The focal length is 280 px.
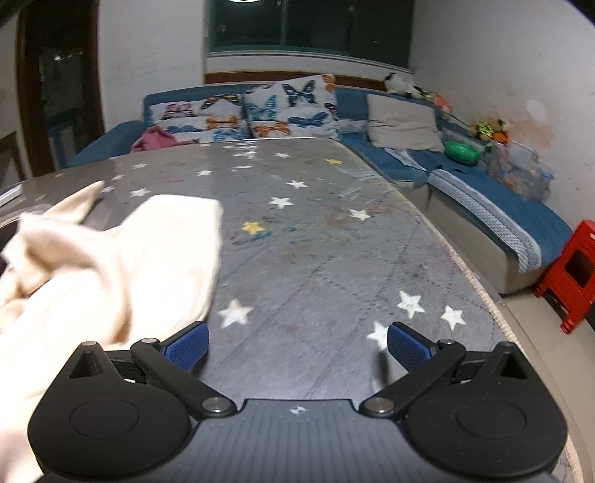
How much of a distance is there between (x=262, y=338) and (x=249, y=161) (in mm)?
322

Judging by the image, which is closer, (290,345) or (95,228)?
(290,345)

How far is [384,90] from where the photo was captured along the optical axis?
1982mm

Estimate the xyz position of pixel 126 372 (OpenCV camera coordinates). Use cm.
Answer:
(-5.9, 4.0, 7.6)

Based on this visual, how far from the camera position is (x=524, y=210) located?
3.636 feet

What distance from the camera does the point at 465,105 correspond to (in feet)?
5.824

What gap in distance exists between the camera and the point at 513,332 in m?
0.169

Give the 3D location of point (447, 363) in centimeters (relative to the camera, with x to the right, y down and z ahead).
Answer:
(4.6, 3.3, 7.1)

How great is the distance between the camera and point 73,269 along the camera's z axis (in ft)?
0.501

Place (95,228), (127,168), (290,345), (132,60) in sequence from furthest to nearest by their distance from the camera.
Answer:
(132,60) > (127,168) > (95,228) > (290,345)

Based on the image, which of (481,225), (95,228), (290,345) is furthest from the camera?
(481,225)

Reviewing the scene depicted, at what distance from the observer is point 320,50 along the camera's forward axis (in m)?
2.114

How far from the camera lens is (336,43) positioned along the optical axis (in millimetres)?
2105

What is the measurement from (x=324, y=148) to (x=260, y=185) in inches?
8.01

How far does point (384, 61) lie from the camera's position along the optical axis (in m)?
2.275

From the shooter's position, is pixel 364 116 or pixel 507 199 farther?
pixel 364 116

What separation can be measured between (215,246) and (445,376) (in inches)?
7.35

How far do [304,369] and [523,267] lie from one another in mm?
1239

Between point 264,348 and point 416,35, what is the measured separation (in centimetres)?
331.4

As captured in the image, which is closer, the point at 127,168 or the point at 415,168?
the point at 127,168

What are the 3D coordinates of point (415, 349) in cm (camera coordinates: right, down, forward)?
(4.7, 3.7, 9.9)

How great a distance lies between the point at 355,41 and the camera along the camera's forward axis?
2.105 meters

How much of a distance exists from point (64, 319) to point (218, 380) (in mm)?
104
